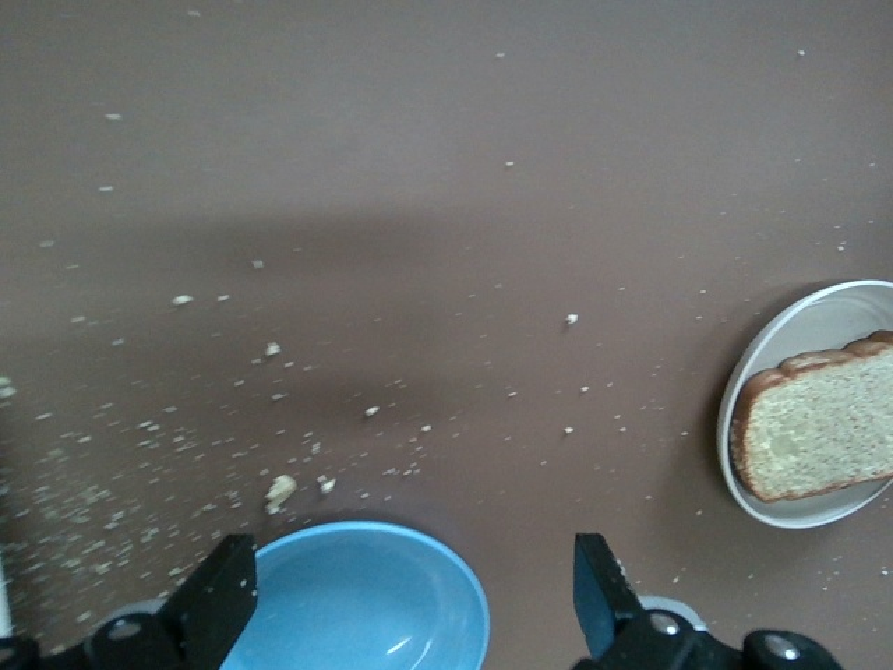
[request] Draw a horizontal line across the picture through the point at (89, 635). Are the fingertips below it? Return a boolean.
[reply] false
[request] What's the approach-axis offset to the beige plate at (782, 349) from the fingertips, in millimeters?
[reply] 231 millimeters
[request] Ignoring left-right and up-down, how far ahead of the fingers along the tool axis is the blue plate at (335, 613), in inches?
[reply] 7.4 inches
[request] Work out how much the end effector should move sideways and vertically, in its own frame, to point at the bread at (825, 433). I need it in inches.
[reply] 11.3 inches right and 1.1 inches down
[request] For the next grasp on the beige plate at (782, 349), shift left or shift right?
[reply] right
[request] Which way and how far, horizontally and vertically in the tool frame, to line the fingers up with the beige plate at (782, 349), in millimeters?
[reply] 251 millimeters right and 36 millimeters up
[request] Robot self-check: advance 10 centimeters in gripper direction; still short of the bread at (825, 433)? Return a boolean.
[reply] true
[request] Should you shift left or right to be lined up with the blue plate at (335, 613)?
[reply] left
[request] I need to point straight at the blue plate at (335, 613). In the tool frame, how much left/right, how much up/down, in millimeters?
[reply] 69 millimeters left and 140 millimeters down
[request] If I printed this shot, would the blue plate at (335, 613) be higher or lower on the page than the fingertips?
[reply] lower
